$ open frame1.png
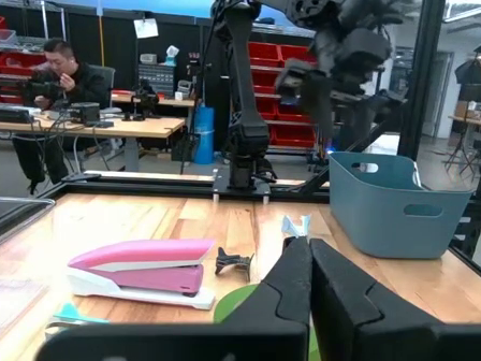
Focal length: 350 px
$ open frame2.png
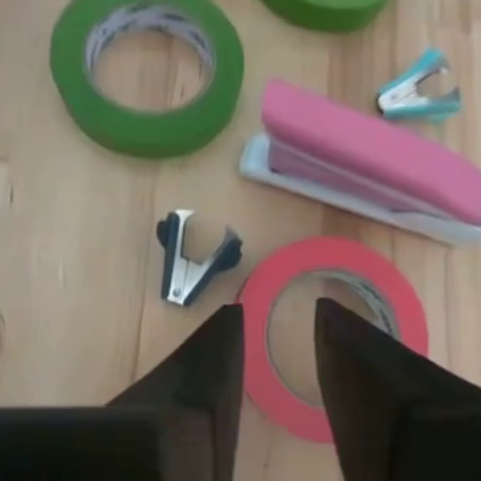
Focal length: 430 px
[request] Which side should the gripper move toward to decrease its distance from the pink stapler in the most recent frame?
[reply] right
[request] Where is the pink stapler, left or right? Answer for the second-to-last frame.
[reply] left
